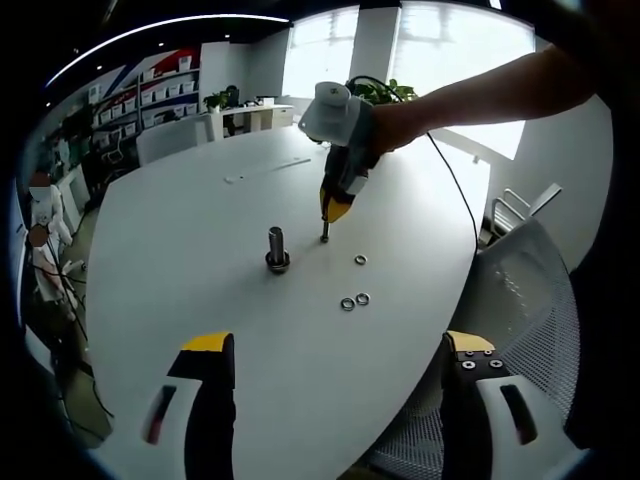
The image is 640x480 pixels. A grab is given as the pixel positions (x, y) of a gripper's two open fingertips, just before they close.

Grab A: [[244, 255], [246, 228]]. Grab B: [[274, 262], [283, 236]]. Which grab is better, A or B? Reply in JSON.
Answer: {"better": "B", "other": "misses"}

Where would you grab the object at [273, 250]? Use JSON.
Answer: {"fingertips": [[258, 249], [295, 247]]}

